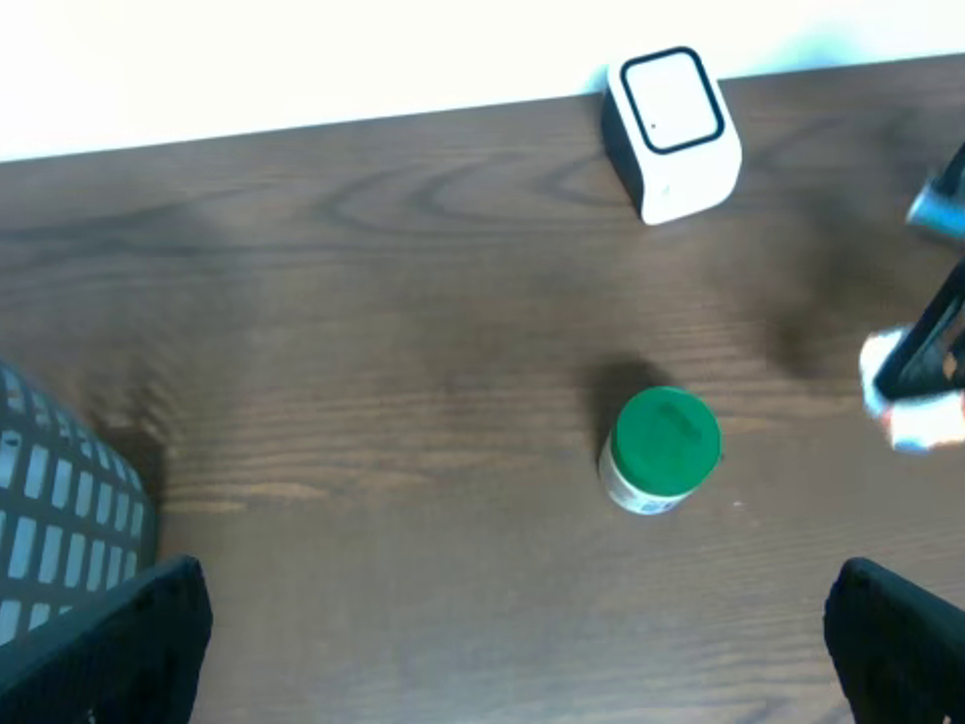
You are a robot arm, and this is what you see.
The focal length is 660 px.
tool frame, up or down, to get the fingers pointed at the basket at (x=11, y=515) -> Down
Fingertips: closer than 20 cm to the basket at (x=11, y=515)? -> Nope
